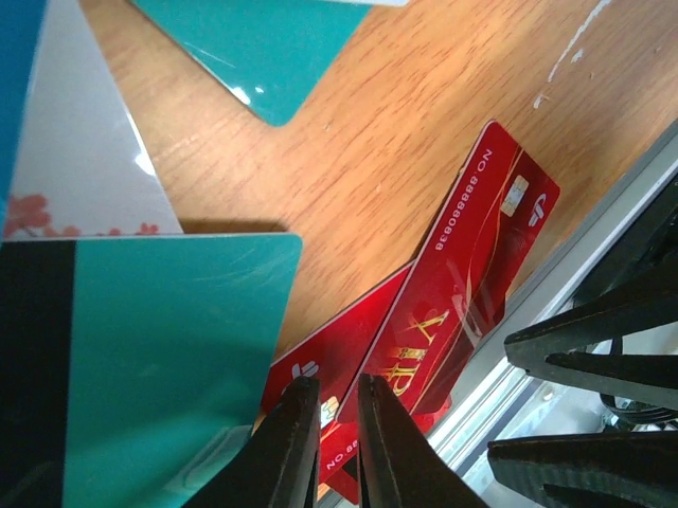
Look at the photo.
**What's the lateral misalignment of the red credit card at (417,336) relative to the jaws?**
Should be 2.2 centimeters to the right.

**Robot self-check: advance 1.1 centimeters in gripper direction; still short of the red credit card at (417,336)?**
Yes

